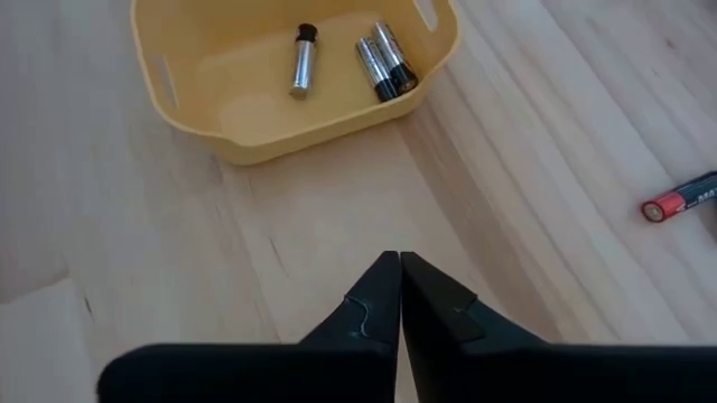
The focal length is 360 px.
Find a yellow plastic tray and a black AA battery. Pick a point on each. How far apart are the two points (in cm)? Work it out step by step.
Yellow plastic tray: at (215, 44), depth ≈ 23.1 cm
Black AA battery: at (696, 191), depth ≈ 21.0 cm
Offset across the image ≈ 30.4 cm
Depth offset = 23.1 − 21.0 = 2.1 cm
Total distance = √(offset across the image² + depth offset²) = √(30.4² + 2.1²) = 30.5 cm
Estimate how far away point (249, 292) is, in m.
0.197
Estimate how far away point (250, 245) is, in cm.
20.4
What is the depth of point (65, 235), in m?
0.203
